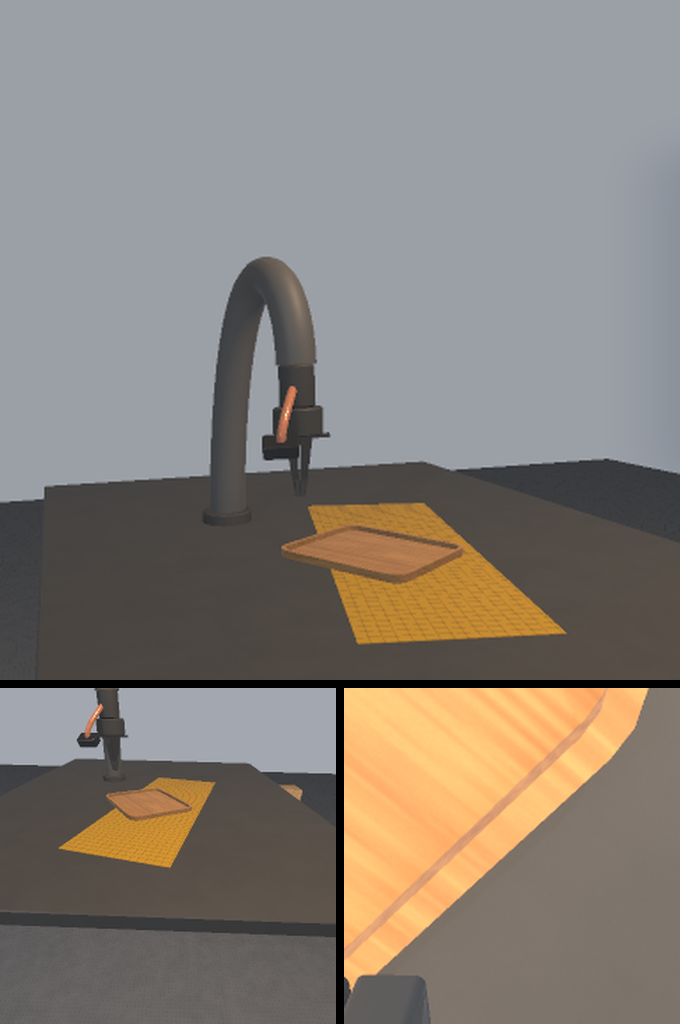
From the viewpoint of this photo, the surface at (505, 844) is 18.2 centimetres away.
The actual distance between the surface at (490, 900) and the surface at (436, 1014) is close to 3.7 centimetres.
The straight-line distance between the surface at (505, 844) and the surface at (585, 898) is 2.8 centimetres.
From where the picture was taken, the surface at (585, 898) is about 20.1 centimetres away.
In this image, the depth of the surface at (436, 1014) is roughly 22.5 centimetres.
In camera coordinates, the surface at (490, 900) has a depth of 20.5 centimetres.
